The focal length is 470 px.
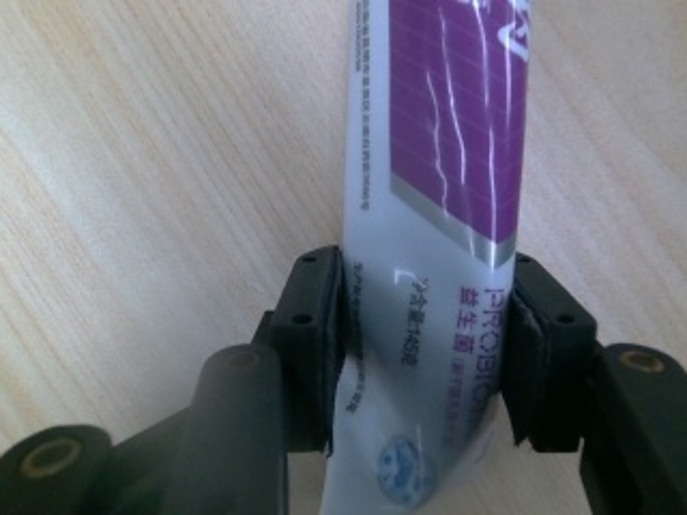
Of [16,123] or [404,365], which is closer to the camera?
[404,365]

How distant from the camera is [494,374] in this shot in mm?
81

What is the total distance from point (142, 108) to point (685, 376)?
117 mm

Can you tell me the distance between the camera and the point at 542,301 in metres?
0.07

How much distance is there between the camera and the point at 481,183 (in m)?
0.07

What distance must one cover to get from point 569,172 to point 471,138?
46 mm

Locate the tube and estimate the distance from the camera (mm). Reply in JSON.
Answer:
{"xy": [443, 194], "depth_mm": 73}

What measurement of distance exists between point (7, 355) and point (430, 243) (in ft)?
0.37

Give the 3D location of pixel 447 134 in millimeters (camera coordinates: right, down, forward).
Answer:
(16, -19, 71)

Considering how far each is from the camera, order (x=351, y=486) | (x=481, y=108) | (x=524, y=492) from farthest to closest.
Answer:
(x=524, y=492) → (x=351, y=486) → (x=481, y=108)

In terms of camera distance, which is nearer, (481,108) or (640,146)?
(481,108)

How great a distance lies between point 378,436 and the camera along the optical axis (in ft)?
0.29

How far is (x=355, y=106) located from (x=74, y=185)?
0.07 meters

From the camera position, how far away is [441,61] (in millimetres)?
69

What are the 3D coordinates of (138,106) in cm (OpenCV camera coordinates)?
(-4.7, -3.5, 11.0)

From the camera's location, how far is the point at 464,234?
7.4 cm

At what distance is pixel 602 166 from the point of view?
10.3cm

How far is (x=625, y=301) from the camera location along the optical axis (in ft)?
0.35
